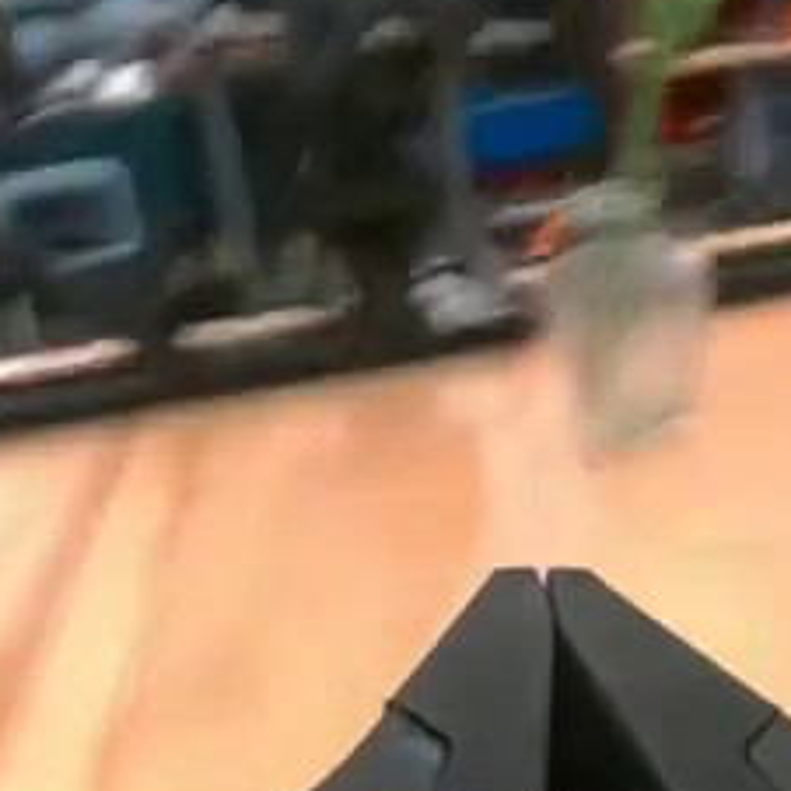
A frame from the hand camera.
approx. length of the vase @ [628, 281]:
13.5 cm
width of the vase @ [628, 281] in scene:
7.8 cm
the vase @ [628, 281] depth estimate:
56.8 cm
